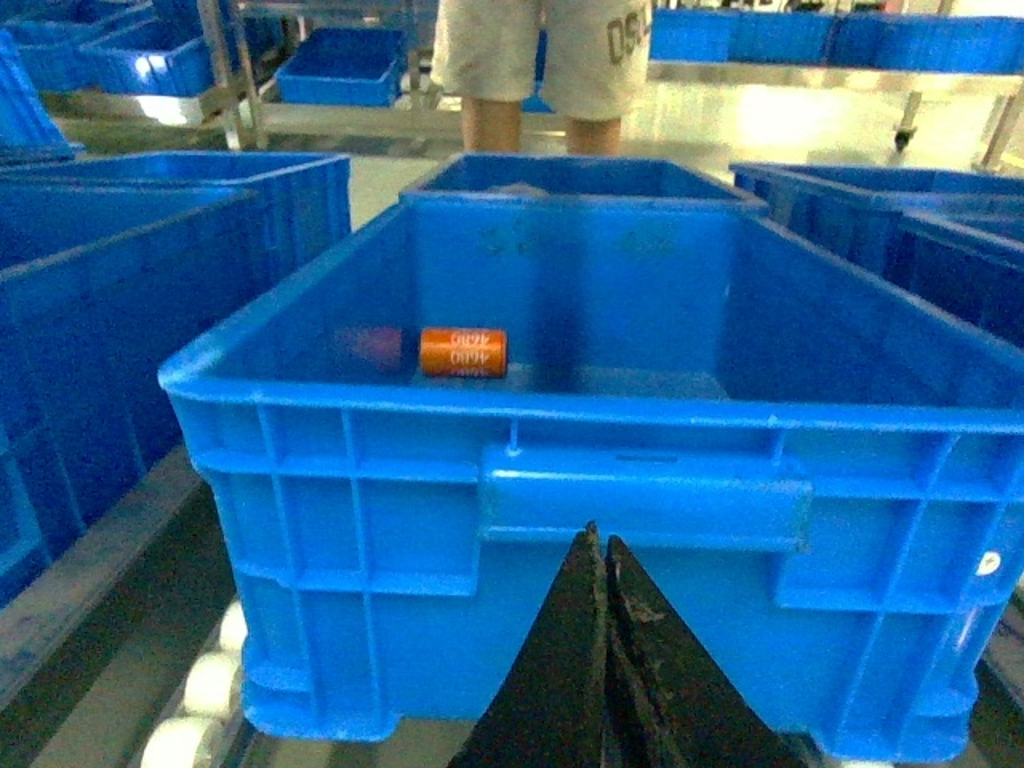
Give your best guess for how wide the orange cap located at 474,352 is.
=> 42 millimeters
I'd like the real length of the orange cap located at 474,352, please.
=> 75 millimeters
Quick check: how far is the orange cap located at 474,352 from the crate located at 797,439?
=> 379 millimeters
